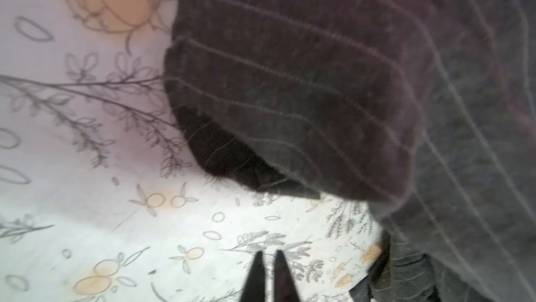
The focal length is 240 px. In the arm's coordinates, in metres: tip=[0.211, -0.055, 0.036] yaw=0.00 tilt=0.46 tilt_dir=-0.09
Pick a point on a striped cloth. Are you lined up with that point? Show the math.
Striped cloth: pixel (440, 127)
Going straight down, the gripper lands at: (242, 207)
Offset right in the picture ≈ 0.032 m
Offset up in the picture ≈ 0.063 m
Picture right, in the arm's axes = (cos(yaw), sin(yaw)) = (cos(0.00), sin(0.00)) = (1.000, 0.000)
Picture up, in the arm's axes = (-sin(yaw), cos(yaw)) = (0.000, 1.000)
Move = offset right × picture right + offset up × picture up = 0.032 × (1.000, 0.000) + 0.063 × (0.000, 1.000) = (0.032, 0.063) m
New position = tip + move = (0.211, -0.055) + (0.032, 0.063) = (0.243, 0.008) m
Length of the move = √(0.032² + 0.063²) = 0.071 m
Lined up (within 0.02 m)? 0.071 ≥ 0.02, so no
